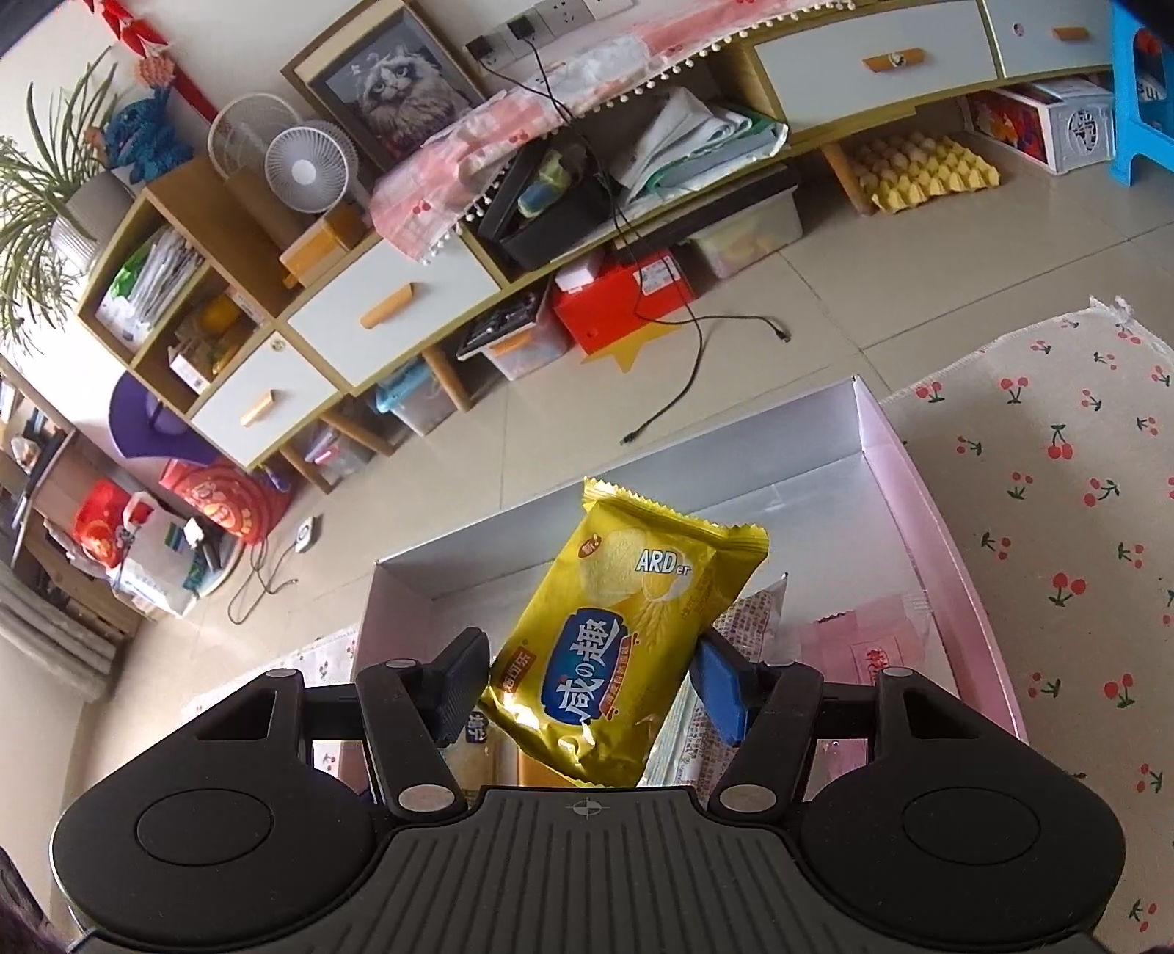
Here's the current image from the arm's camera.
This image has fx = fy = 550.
Prompt: With the gripper opened to 0.8 inches, will the yellow packet fit between the fingers?
Response: Nope.

